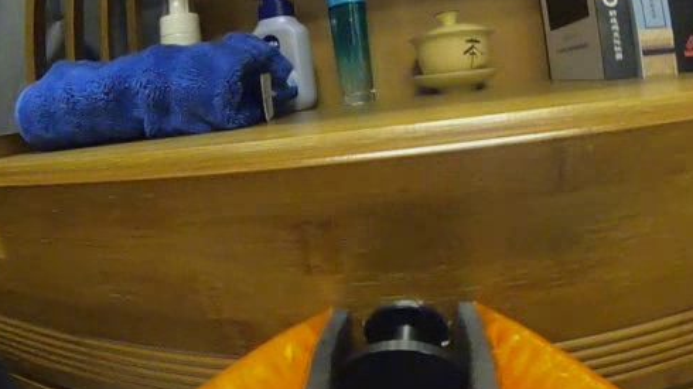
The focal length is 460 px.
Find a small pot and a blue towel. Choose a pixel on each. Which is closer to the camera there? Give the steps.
Small pot: pixel (457, 44), depth ≈ 43.9 cm
Blue towel: pixel (174, 89), depth ≈ 24.5 cm
Comparison: 24.5 < 43.9
Answer: blue towel
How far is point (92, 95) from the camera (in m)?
0.238
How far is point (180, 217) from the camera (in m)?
0.162
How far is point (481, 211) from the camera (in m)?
0.152
